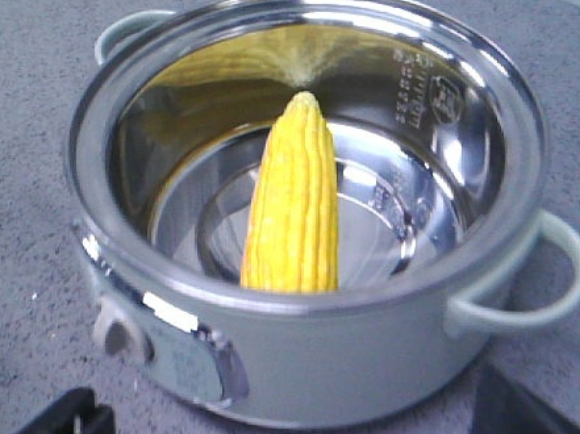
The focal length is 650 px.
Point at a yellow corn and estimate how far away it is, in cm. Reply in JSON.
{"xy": [290, 257], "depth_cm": 32.3}
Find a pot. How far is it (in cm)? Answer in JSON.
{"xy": [433, 115], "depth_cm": 38.3}
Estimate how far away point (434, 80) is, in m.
0.376
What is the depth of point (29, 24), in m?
0.626
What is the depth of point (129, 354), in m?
0.318
